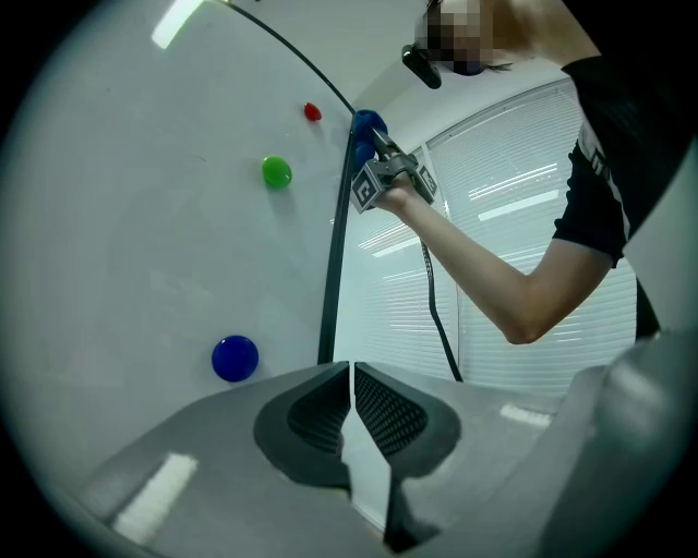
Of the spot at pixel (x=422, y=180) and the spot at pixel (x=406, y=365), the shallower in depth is the spot at pixel (x=422, y=180).
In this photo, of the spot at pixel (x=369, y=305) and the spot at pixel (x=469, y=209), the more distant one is the spot at pixel (x=369, y=305).
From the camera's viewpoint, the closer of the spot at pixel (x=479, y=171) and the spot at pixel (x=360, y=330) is the spot at pixel (x=479, y=171).
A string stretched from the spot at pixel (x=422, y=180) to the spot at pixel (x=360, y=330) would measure 0.794 meters.
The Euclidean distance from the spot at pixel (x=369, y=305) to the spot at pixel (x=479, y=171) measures 0.837 meters.
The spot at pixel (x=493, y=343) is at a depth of 0.399 meters.
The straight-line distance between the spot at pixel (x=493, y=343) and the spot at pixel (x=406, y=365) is 0.351 meters.
